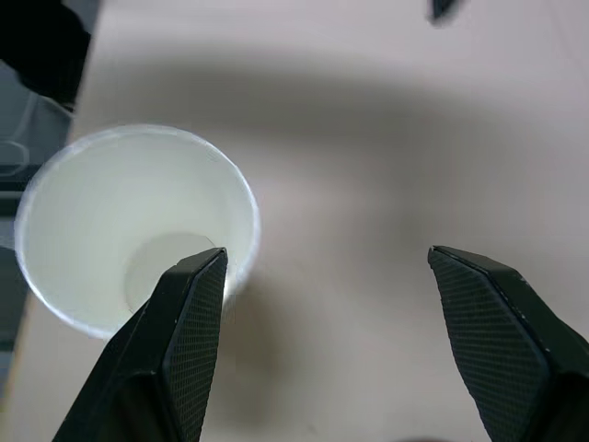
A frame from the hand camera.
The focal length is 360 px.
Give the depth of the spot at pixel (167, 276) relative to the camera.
77 mm
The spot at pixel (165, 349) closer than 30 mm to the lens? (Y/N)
N
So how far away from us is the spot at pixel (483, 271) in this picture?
78 mm
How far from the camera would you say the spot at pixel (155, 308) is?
69 mm
